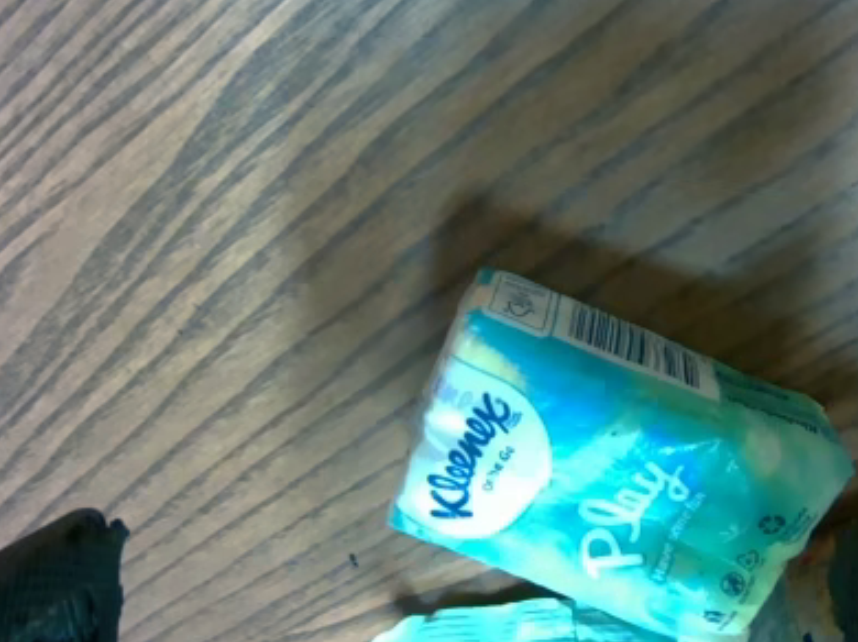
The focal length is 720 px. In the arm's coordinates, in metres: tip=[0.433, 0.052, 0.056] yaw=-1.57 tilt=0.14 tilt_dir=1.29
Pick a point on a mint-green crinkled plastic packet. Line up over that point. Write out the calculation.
Mint-green crinkled plastic packet: pixel (623, 471)
Going straight down, the gripper lands at: (519, 413)
Gap right in the image: about 0.019 m
Gap up in the image: about -0.010 m
Image right, in the arm's axes = (cos(yaw), sin(yaw)) = (cos(-1.57), sin(-1.57)) = (0.001, -1.000)
Image up, in the arm's axes = (-sin(yaw), cos(yaw)) = (1.000, 0.001)
Move = gap right * image right + gap up * image up = 0.019 * (0.001, -1.000) + (-0.010) * (1.000, 0.001) = (-0.010, -0.019) m
New position = tip + move = (0.433, 0.052) + (-0.010, -0.019) = (0.423, 0.033) m
Length of the move = sqrt((-0.010)^2 + (-0.019)^2) = 0.021 m
Lined up before the move (within 0.02 m)? 0.021 >= 0.02, so no
